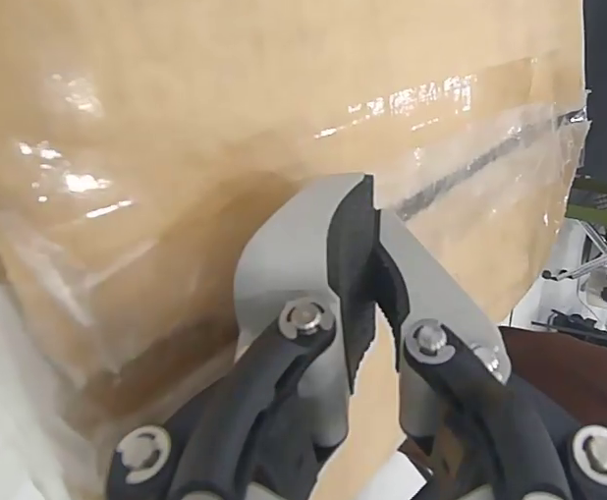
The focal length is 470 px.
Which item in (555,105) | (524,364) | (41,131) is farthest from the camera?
(524,364)

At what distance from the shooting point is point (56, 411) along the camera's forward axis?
9.0 centimetres

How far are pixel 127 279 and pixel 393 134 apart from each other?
0.092 metres

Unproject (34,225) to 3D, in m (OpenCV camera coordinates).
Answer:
(-0.043, -0.004, 0.081)

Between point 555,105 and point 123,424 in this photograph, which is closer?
point 123,424

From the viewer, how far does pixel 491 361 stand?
0.272 feet

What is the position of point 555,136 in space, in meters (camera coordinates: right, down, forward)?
(0.150, -0.068, 0.257)

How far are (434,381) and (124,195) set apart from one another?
6.6 centimetres

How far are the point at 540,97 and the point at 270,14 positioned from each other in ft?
0.613

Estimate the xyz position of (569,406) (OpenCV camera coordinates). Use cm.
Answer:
(48.3, 28.9, 80.9)

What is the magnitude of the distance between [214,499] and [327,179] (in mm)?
74

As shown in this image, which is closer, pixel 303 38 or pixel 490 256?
pixel 303 38

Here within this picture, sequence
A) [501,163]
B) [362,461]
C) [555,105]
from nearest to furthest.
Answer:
[362,461] < [501,163] < [555,105]

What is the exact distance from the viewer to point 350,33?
12.3cm

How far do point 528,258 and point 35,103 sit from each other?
27.3cm

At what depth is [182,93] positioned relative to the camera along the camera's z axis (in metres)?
0.094

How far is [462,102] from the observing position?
17.4 cm

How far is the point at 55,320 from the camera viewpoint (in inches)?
3.34

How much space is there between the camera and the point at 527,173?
23.9 cm

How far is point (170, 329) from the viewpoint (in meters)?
0.102

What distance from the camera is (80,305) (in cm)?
8.8

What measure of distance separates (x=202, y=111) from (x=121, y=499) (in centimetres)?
7.0

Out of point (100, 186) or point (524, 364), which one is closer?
point (100, 186)
